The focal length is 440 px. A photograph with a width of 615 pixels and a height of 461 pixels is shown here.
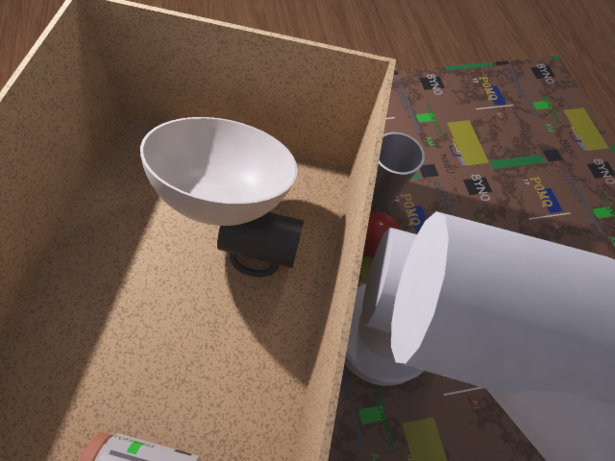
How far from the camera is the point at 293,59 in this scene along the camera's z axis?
0.55 m

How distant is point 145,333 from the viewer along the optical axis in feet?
1.84

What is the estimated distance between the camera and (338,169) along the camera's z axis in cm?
71.2

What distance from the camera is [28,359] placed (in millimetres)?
529

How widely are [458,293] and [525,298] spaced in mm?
34

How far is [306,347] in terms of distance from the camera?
1.901 feet

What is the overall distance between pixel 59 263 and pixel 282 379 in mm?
343

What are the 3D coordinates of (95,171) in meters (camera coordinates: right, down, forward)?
(-0.325, -0.091, 0.659)

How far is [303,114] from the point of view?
0.63 m

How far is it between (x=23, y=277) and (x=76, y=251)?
0.07 metres

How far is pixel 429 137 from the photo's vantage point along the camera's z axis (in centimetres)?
76.7

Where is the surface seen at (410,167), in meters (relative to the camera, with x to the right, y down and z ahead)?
(0.145, -0.089, 0.637)

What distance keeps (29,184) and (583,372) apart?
56.8 cm

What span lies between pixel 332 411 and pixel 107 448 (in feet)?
0.84

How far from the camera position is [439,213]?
0.925 ft

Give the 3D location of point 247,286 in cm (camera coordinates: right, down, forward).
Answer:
(-8.3, 7.7, 60.6)

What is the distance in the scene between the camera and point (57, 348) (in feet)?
1.77

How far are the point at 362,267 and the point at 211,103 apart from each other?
32.6 cm
